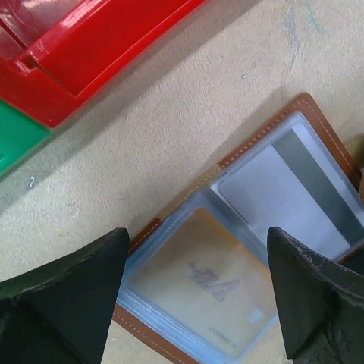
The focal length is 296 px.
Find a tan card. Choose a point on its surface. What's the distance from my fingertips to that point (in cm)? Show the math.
Where the fingertips would meet: at (196, 234), depth ≈ 14.8 cm
Tan card: at (203, 292), depth ≈ 16.6 cm
Ahead = object depth - fingertip depth = 16.6 - 14.8 = 1.8 cm
Right of the fingertips ≈ 0.2 cm
Down from the fingertips ≈ 3.6 cm
Straight-line distance = √(ahead² + right² + down²) = √(1.8² + 0.2² + 3.6²) = 4.0 cm
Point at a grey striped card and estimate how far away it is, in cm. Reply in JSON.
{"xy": [293, 189], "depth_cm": 16.2}
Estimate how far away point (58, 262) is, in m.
0.096
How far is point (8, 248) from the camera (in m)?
0.144
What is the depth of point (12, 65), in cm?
8.4
